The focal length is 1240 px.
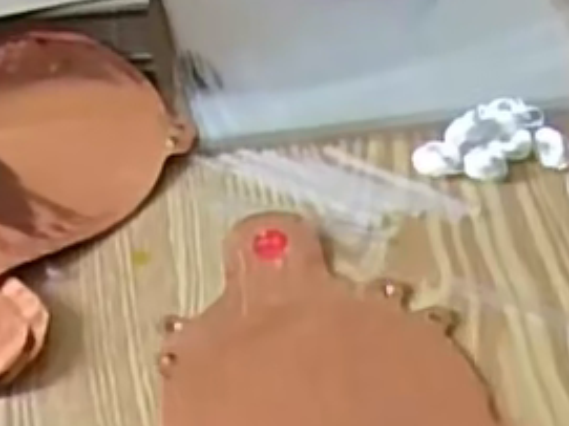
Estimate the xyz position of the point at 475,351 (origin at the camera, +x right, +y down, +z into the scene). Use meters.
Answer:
(0.077, 0.056, 0.496)

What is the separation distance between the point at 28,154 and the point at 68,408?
0.155 m

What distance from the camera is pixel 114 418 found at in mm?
473

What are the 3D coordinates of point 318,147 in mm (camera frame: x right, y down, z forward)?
(16, -31, 590)

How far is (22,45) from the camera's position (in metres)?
0.596

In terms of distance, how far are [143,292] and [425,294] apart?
0.383ft

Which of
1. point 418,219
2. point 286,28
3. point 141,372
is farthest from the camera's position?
point 286,28

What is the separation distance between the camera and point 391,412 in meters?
0.473

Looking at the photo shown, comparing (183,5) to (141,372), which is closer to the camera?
(141,372)

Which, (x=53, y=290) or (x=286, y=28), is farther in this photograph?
(x=286, y=28)

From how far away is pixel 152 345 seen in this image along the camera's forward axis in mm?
498

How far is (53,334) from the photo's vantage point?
50.2 cm

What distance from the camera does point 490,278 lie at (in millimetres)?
527

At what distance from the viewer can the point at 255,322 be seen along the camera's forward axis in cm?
50.5

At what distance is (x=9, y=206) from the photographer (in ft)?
1.808

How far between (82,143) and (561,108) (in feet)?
0.771

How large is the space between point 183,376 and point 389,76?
215mm

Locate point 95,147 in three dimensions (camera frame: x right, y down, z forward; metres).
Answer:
(-0.088, -0.031, 0.587)

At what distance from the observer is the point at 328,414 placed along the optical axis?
0.471 meters

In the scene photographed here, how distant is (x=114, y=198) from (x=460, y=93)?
0.184 metres

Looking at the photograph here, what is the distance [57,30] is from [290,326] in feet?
0.646

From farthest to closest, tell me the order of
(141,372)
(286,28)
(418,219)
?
1. (286,28)
2. (418,219)
3. (141,372)

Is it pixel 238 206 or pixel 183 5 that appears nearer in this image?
pixel 238 206
